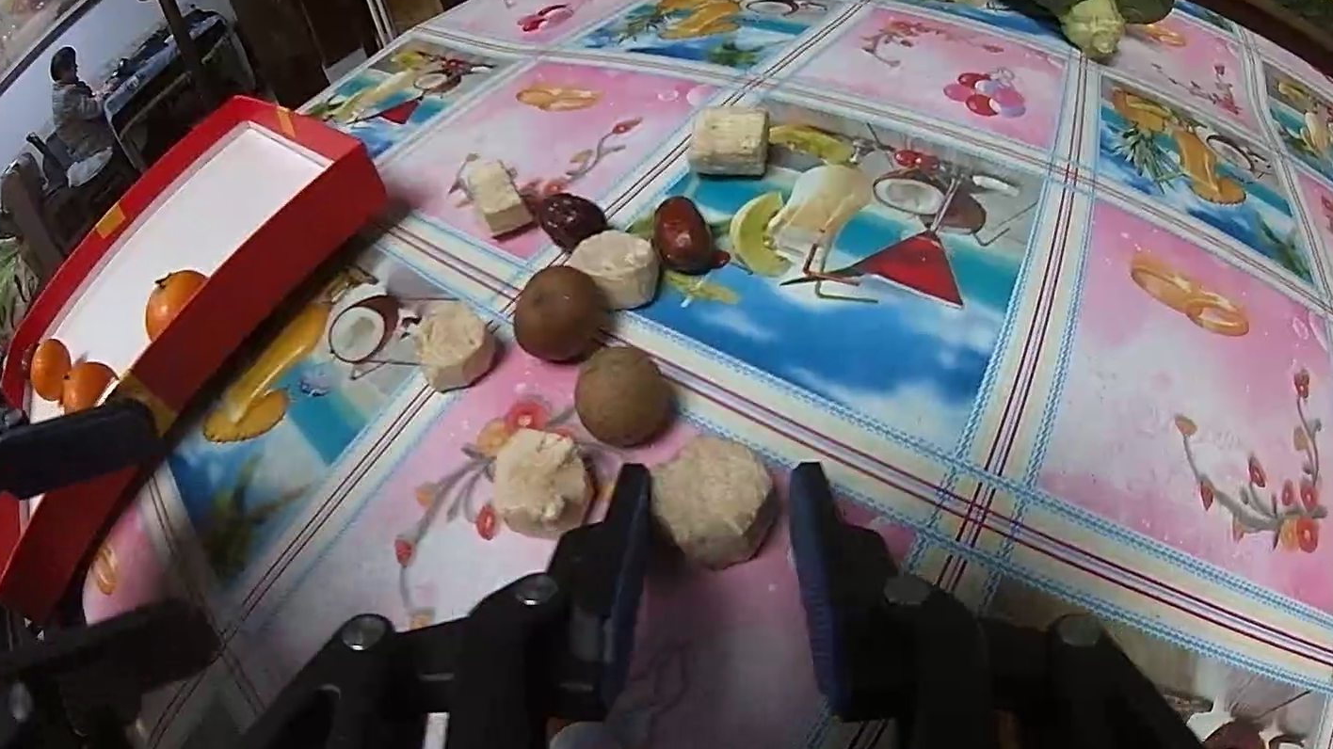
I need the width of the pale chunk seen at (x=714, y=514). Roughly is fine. ~25 mm
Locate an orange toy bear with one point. I'd need a view that shows the orange toy bear, and this one doesn't.
